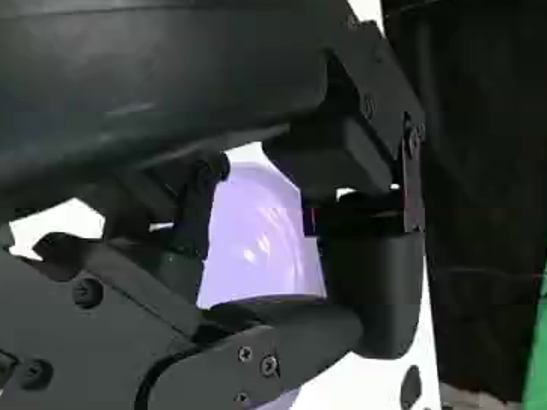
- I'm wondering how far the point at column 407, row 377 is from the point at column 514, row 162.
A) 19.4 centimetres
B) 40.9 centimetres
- B) 40.9 centimetres
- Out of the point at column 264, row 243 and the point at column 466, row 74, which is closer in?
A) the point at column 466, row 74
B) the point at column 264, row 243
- B) the point at column 264, row 243
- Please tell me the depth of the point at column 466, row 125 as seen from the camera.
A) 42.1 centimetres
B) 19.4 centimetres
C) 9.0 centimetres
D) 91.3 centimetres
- D) 91.3 centimetres
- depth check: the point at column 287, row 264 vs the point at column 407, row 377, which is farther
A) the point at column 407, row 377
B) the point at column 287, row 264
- A) the point at column 407, row 377
